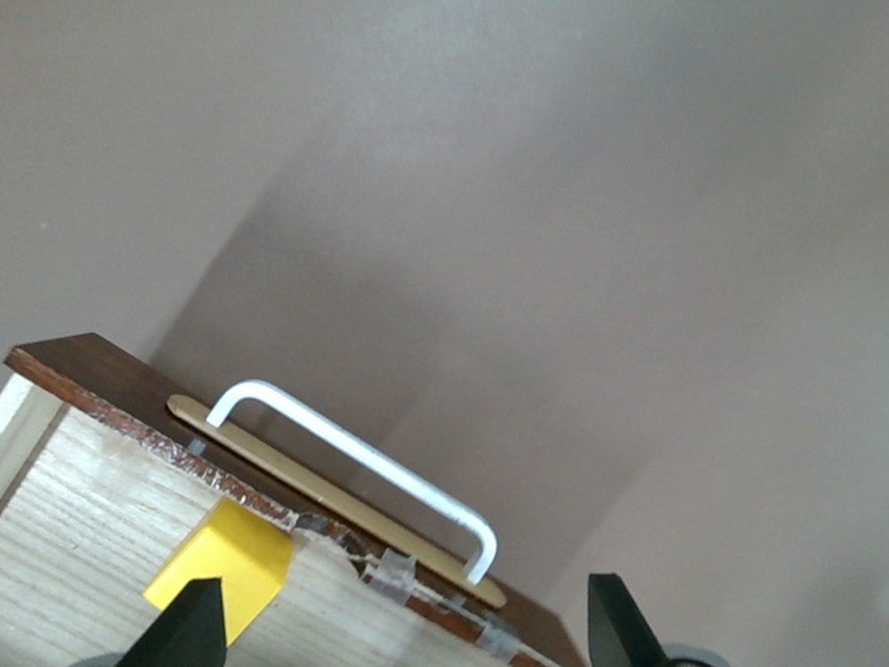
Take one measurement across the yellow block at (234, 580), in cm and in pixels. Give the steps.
Physical span ≈ 5.1 cm
Endpoints: (184, 542), (266, 605)
Apparent span = √((266 - 184)² + (605 - 542)²) = 103 px
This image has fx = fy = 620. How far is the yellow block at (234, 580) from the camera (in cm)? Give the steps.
Distance from the camera = focal length · physical span / apparent span = 620 · 5.1 / 103 = 30.7 cm
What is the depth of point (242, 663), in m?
0.359
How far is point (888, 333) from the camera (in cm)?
48.5
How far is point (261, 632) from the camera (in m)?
0.357
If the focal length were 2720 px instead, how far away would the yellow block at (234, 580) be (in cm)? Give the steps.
Distance from the camera = focal length · physical span / apparent span = 2720 · 5.1 / 103 = 134.7 cm
